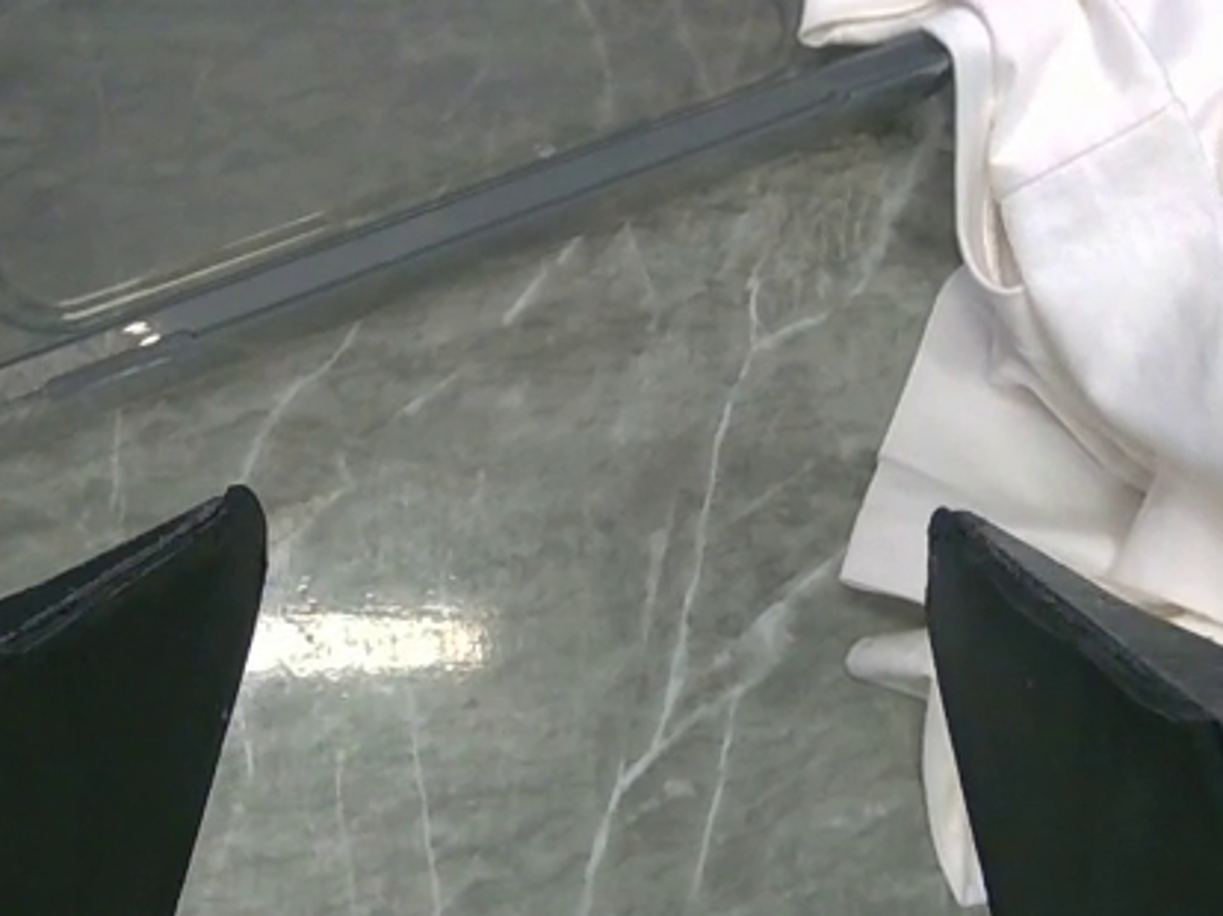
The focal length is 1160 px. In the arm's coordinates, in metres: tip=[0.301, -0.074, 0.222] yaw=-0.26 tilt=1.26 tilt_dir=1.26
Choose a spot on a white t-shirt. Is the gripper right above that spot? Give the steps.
White t-shirt: at (1144, 240)
Where the gripper would land: (516, 708)
Offset right in the image ≈ 0.162 m
Offset up in the image ≈ 0.120 m
Image right, in the arm's axes = (cos(yaw), sin(yaw)) = (cos(-0.26), sin(-0.26)) = (0.966, -0.257)
Image up, in the arm's axes = (-sin(yaw), cos(yaw)) = (0.257, 0.966)
Move = offset right × image right + offset up × image up = 0.162 × (0.966, -0.257) + 0.120 × (0.257, 0.966) = (0.187, 0.074) m
Goal = tip + move = (0.301, -0.074) + (0.187, 0.074) = (0.488, 0.000) m
Length of the move = √(0.187² + 0.074²) = 0.201 m
Lined up (within 0.02 m)? 0.201 ≥ 0.02, so no
